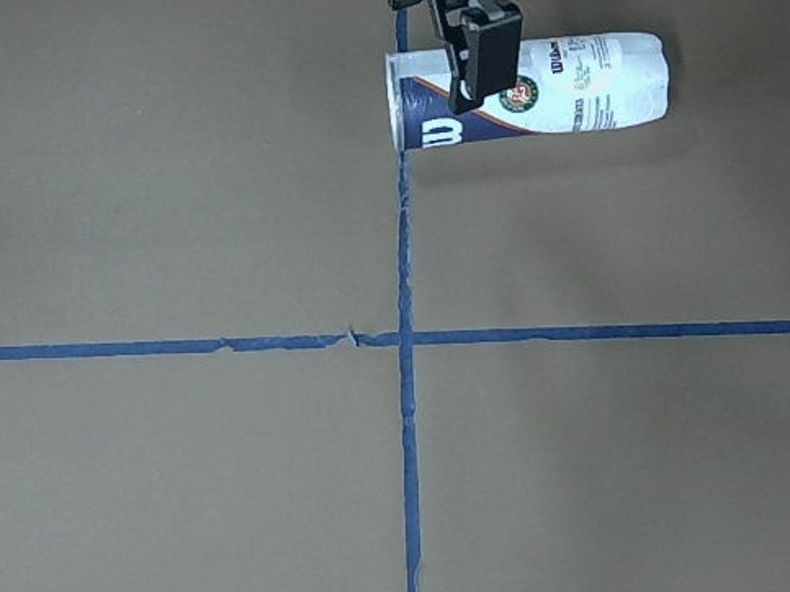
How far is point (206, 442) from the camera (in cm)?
79.4
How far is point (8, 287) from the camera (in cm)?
83.9
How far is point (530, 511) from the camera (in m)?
0.79
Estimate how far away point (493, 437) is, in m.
0.81
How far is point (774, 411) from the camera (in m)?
0.82
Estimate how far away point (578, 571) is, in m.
0.77
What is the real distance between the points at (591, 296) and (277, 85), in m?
0.30
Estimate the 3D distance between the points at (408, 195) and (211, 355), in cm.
19.1
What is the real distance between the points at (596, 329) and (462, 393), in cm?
11.2
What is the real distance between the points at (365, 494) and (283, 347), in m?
0.12
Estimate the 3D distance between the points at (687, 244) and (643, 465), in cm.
17.6
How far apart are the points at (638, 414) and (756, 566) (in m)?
0.13
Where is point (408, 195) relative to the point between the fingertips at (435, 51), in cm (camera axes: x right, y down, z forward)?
-2.8, 9.1, 15.7
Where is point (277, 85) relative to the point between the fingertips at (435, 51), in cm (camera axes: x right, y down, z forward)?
-13.7, 0.2, 19.3
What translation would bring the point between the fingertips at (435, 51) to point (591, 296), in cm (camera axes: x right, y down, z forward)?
11.2, 16.8, 12.9
